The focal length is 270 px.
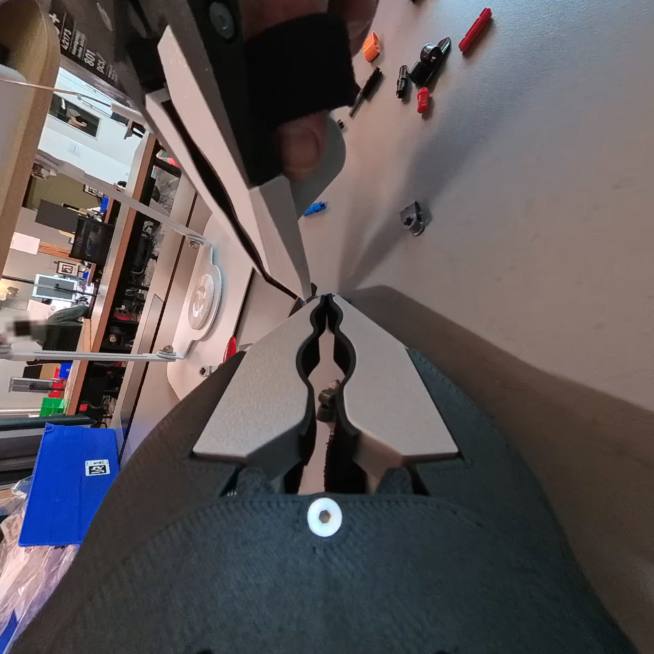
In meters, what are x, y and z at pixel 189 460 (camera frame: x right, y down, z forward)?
(-0.031, 0.030, 0.062)

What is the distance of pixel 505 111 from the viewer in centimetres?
11.2

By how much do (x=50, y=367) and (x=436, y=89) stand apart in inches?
213.08

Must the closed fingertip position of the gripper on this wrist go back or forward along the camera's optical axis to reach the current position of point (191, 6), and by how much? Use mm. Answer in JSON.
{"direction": "back", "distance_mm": 91}

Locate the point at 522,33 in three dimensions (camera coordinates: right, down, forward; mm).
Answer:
(80, -121, 113)

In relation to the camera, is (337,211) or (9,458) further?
(9,458)

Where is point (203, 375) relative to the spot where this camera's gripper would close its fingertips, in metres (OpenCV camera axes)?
(-0.124, 0.064, 0.124)

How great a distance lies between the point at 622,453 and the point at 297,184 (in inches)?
5.31

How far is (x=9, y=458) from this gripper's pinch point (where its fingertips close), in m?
0.85

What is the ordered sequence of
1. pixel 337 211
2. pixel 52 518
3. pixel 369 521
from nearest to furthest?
pixel 369 521, pixel 337 211, pixel 52 518

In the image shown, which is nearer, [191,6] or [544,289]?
[191,6]

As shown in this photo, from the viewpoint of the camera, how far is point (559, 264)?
90mm

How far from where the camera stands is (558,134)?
0.10 metres

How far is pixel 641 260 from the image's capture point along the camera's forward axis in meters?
0.08

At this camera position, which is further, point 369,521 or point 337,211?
point 337,211

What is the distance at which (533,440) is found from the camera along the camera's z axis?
0.09m

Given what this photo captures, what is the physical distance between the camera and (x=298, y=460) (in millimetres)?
76

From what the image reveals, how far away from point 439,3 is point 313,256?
0.15 metres

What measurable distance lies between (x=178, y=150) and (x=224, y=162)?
4.5 cm

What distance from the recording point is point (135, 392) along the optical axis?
1.585 ft

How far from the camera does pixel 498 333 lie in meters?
0.10

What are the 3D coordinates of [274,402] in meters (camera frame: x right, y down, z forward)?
(-0.015, 0.021, 0.076)

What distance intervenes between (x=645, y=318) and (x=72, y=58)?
64.7cm

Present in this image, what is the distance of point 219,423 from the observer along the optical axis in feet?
0.23

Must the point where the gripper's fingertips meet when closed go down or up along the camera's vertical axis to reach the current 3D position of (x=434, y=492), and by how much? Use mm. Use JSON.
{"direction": "down", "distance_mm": 49}

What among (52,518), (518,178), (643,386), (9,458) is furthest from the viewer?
(9,458)

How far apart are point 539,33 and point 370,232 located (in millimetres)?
97
